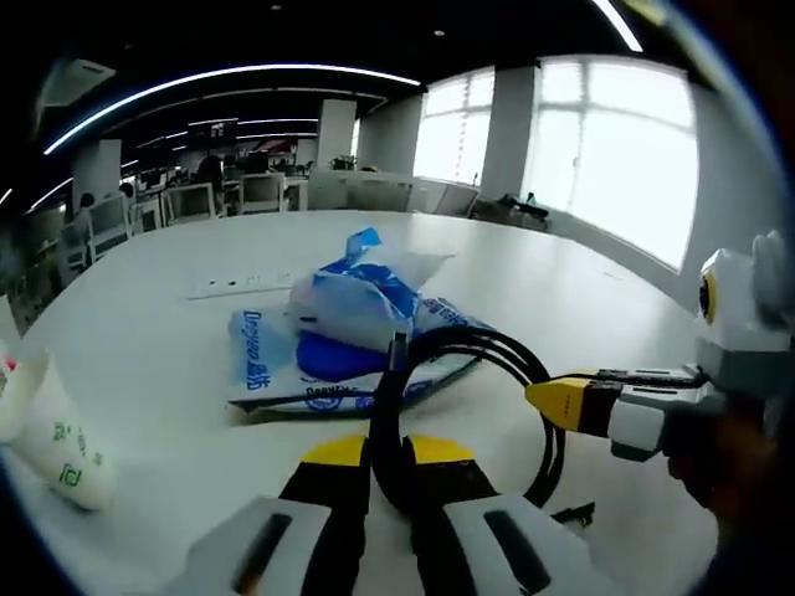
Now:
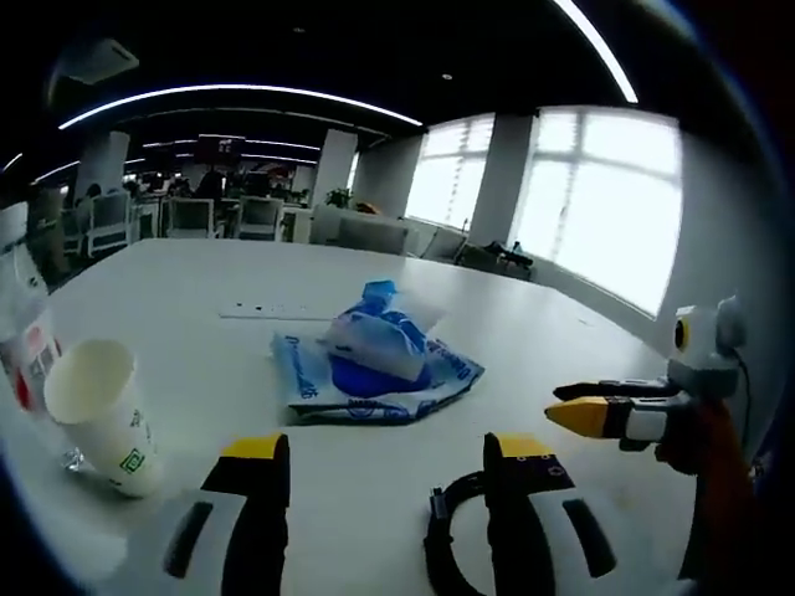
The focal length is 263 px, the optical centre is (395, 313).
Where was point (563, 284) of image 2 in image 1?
[581, 236]
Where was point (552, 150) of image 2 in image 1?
[558, 101]
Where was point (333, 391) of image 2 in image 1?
[292, 378]
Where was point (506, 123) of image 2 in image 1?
[507, 76]
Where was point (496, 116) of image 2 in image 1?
[496, 69]
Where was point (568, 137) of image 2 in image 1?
[573, 86]
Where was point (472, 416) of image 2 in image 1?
[481, 400]
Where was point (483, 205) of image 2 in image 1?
[492, 159]
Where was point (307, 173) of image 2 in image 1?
[309, 145]
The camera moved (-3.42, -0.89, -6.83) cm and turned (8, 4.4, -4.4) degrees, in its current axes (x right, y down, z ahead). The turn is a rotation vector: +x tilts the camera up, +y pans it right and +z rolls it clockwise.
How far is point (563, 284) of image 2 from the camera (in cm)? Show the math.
Same point in image 1: (581, 236)
Lens distortion: too large to triangulate
Depth by eye ≈ 180.0 cm
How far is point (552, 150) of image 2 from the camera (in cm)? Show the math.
Same point in image 1: (558, 101)
Lens distortion: too large to triangulate
Depth by eye ≈ 182.5 cm
